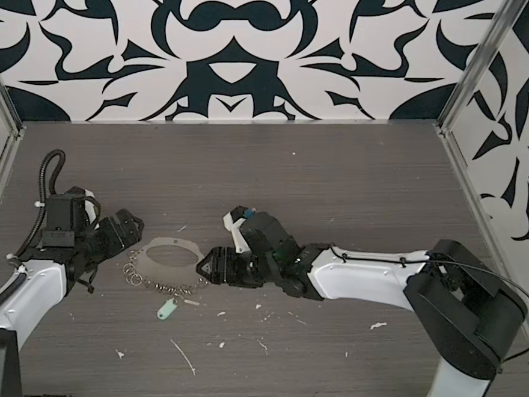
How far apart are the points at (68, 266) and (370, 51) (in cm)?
86.4
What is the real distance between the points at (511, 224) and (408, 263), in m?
0.652
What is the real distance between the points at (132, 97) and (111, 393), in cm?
71.3
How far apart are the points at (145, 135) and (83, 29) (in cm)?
31.7
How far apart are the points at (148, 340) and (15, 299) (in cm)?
40.5
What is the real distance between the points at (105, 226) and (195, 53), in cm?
51.3
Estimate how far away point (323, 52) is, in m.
1.116
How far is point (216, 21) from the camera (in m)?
1.047
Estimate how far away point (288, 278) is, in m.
0.696
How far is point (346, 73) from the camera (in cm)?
116.6
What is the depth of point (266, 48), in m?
1.099
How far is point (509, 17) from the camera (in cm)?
101.0
